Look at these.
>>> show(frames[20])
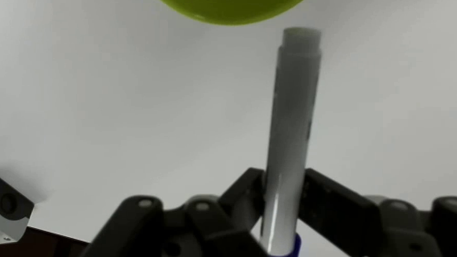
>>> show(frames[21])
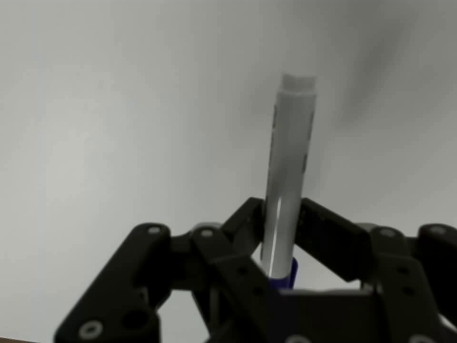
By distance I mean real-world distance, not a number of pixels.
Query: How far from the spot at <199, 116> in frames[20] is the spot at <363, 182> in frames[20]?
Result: 22.4 centimetres.
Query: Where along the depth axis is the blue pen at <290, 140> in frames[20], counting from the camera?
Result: 14.4 centimetres.
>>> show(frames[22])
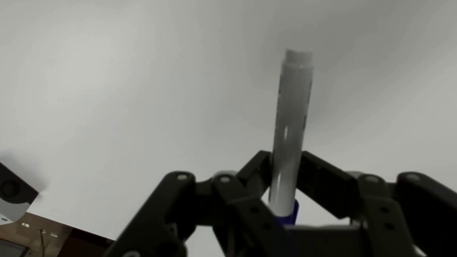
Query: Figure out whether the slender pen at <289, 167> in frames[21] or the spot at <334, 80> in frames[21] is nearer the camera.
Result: The slender pen at <289, 167> in frames[21].
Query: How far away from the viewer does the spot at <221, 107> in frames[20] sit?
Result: 35.6 centimetres.
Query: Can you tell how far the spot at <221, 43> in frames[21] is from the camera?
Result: 21.5 centimetres.
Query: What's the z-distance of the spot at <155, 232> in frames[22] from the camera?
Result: 9.1 centimetres.
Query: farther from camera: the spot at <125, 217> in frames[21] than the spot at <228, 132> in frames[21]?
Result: Yes.
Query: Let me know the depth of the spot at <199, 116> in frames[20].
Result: 36.6 centimetres.
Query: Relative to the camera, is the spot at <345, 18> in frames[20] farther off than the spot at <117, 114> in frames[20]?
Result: No.
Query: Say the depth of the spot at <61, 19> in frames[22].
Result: 26.9 centimetres.
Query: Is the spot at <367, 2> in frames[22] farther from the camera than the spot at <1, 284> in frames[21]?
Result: No.
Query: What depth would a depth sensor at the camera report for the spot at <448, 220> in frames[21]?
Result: 31.3 centimetres.
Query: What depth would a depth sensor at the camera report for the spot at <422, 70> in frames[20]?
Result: 32.9 centimetres.
